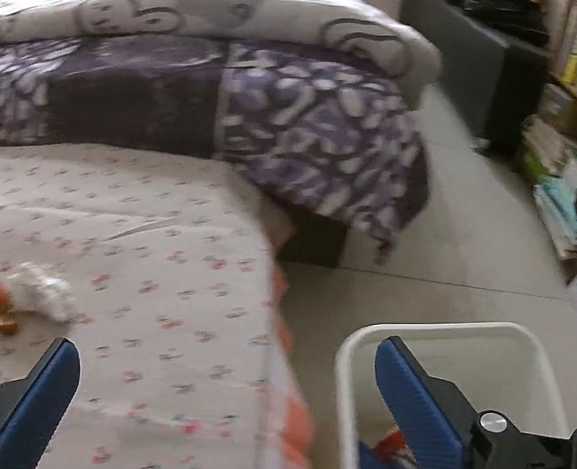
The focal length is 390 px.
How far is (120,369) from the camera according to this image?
263 mm

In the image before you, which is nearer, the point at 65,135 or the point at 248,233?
the point at 248,233

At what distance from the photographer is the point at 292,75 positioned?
0.491 metres

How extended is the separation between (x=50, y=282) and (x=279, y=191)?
12.45 inches

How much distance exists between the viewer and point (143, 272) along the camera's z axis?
0.330 meters

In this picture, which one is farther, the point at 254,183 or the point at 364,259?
the point at 364,259

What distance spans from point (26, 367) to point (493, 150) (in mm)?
1362

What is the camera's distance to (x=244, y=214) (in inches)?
16.41

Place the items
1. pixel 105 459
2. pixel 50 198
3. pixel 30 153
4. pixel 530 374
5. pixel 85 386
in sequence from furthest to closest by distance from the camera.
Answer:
pixel 30 153, pixel 50 198, pixel 530 374, pixel 85 386, pixel 105 459

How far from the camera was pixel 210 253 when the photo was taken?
35.7cm

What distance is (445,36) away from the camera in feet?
4.533

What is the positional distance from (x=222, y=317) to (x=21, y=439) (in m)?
0.248

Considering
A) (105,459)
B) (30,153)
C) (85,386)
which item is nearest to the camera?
(105,459)

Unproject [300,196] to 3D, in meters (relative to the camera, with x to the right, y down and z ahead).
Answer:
(0.016, -0.050, 0.504)

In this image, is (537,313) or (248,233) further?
(537,313)

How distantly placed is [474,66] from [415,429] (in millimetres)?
1348

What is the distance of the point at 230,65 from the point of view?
1.623ft

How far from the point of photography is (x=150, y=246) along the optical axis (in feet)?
1.155

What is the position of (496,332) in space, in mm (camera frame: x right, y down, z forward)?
(212, 95, 341)

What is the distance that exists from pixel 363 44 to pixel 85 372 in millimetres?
560

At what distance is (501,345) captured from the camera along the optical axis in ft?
1.147

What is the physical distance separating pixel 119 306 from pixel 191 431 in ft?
0.414

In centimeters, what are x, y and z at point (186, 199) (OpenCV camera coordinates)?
(-10.9, -3.8, 40.7)
